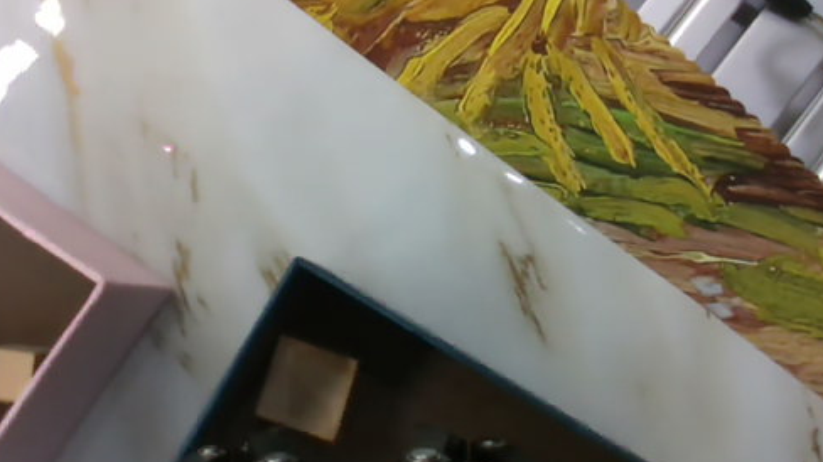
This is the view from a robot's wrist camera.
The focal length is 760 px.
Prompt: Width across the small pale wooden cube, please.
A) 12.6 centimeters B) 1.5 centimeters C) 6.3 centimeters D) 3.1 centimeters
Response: D)

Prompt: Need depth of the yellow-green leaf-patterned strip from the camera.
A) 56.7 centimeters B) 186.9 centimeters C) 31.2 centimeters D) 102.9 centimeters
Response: C)

